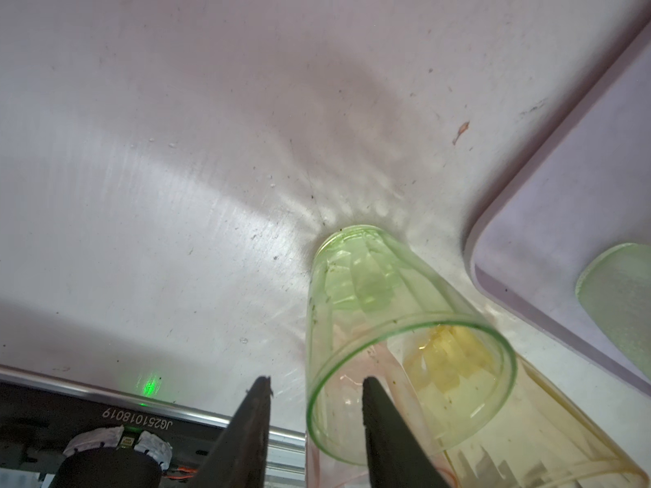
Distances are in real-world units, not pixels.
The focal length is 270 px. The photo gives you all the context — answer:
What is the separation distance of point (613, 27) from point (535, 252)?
10.7cm

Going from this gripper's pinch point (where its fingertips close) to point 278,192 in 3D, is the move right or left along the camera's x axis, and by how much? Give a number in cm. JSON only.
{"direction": "left", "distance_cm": 1.9}

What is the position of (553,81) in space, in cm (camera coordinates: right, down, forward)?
(10.5, -7.0, 13.0)

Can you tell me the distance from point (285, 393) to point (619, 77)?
25.3 centimetres

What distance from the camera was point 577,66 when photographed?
128mm

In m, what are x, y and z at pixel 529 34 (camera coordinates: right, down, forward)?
(0.087, -0.084, 0.119)

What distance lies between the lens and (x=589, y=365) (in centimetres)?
24.8

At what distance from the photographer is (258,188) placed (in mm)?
130

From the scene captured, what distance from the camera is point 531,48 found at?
0.399 feet

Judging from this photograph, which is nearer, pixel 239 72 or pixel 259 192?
pixel 239 72

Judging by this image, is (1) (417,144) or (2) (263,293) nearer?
(1) (417,144)

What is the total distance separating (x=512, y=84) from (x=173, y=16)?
0.144 m

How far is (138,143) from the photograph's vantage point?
0.113 m

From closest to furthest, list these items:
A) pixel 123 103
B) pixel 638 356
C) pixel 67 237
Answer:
pixel 123 103
pixel 67 237
pixel 638 356

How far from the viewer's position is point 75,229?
0.125 meters

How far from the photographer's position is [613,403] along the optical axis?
286 millimetres

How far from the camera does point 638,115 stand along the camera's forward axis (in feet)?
0.468

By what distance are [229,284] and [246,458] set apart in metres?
0.098

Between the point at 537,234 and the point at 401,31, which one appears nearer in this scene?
the point at 401,31

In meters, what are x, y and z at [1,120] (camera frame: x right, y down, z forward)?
(-0.127, -0.046, 0.101)

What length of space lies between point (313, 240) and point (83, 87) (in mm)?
113

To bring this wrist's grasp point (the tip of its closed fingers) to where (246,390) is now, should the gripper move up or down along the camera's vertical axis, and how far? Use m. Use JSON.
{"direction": "down", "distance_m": 0.049}

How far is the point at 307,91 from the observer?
0.376 ft

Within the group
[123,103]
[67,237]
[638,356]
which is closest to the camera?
[123,103]

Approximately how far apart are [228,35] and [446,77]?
0.092m

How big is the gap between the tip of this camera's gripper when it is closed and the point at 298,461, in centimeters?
20.4

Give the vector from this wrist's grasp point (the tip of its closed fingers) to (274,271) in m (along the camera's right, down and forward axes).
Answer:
(-0.025, -0.035, 0.057)
